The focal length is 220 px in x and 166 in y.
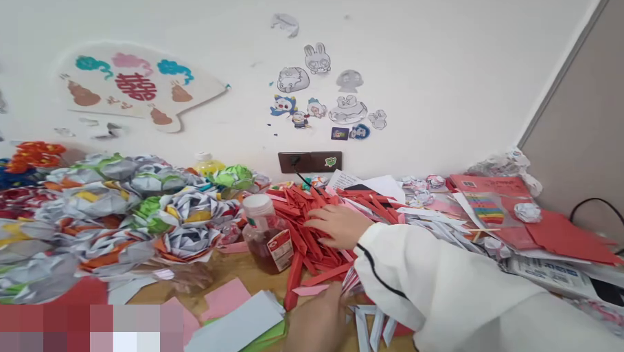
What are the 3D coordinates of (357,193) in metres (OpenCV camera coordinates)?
(0.115, 0.059, 0.538)

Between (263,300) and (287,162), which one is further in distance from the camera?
(287,162)

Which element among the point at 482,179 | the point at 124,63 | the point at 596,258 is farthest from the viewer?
the point at 482,179

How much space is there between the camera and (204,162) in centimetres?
55.7

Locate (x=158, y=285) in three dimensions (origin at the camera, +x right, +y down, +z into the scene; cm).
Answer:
(-25.2, 24.3, 44.7)

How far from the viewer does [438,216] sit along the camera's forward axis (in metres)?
0.444

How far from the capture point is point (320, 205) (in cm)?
49.3

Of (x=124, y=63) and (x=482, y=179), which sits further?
(x=482, y=179)

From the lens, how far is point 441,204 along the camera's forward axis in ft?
1.744

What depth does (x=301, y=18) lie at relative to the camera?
0.396 metres

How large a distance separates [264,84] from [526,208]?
68.7 cm

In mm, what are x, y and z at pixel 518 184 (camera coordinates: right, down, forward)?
(594, 35, 532)

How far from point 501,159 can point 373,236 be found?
55.1 centimetres

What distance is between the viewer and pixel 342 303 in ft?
1.047

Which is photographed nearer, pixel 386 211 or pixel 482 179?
pixel 386 211

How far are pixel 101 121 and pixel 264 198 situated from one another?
49.9 centimetres

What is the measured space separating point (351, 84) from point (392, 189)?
14.00 inches

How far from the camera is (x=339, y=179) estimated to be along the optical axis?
599 mm

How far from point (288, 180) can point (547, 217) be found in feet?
2.220

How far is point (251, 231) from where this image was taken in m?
0.373

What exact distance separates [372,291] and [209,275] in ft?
0.963

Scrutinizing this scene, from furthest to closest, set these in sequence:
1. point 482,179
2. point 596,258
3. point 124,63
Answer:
point 482,179 → point 124,63 → point 596,258

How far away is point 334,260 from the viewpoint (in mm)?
422
